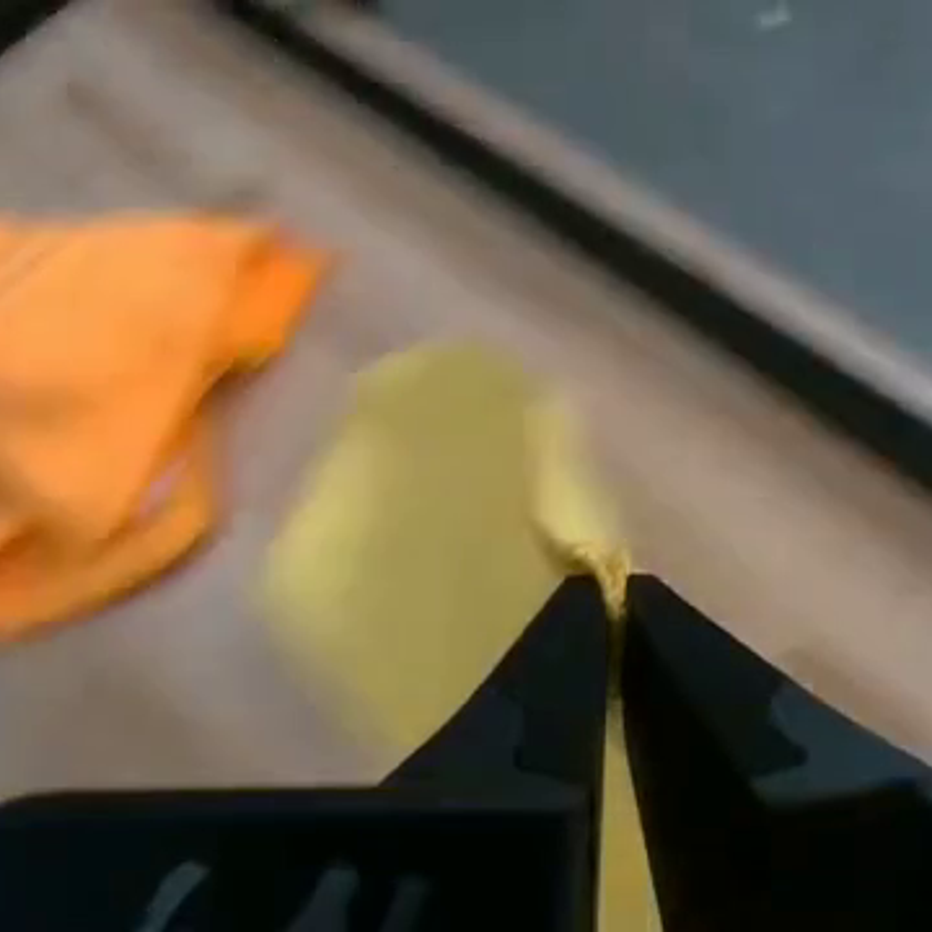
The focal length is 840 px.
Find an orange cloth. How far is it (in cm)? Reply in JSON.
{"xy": [53, 335], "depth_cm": 32.5}
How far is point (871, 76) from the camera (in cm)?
128.0
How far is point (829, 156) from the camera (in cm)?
124.5
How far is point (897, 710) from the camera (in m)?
0.28
